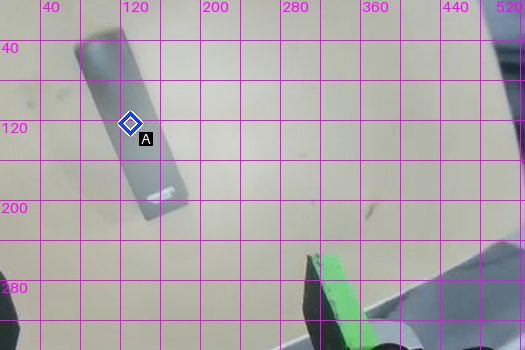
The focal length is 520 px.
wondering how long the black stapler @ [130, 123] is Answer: Best guess, 109 millimetres.
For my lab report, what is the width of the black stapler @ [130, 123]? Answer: About 29 millimetres across.
